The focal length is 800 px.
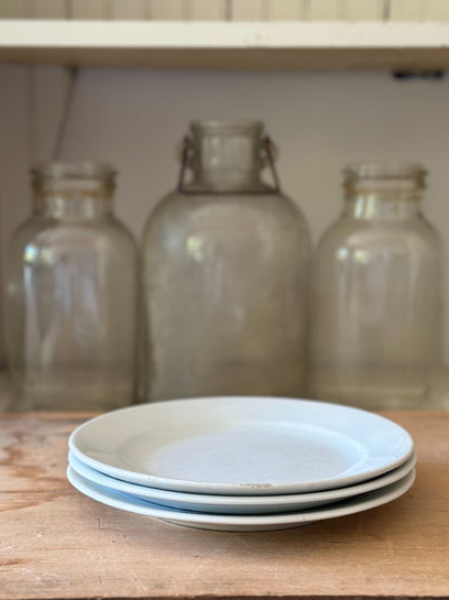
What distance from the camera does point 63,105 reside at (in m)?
1.25

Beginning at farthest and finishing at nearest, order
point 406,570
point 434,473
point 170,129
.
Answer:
point 170,129, point 434,473, point 406,570

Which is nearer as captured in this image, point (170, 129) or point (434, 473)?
point (434, 473)

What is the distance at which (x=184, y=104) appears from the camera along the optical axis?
128cm

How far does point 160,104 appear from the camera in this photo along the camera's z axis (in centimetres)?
128

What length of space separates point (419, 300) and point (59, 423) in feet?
1.68

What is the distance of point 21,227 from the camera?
43.4 inches

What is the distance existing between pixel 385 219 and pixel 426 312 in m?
0.14

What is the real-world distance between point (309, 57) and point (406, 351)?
424 millimetres

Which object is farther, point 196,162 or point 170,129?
point 170,129

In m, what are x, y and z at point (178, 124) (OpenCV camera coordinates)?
(-0.07, -0.28, 1.29)

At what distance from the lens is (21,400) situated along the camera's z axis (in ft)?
3.57

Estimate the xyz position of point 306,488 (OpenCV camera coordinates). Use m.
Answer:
(0.06, 0.13, 0.55)

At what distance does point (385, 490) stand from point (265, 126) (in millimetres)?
805

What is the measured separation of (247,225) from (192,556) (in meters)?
0.57

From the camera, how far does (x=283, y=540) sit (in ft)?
1.95

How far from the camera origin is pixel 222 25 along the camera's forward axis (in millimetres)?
987

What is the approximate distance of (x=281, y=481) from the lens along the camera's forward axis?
0.64 metres

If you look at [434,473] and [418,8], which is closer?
[434,473]

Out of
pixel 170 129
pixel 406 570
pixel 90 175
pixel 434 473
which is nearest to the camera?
pixel 406 570

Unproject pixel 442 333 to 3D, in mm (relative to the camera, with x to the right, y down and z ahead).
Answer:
(330, 50, 1202)

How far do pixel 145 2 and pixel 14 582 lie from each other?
0.90 metres

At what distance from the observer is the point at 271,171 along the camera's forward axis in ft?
3.96
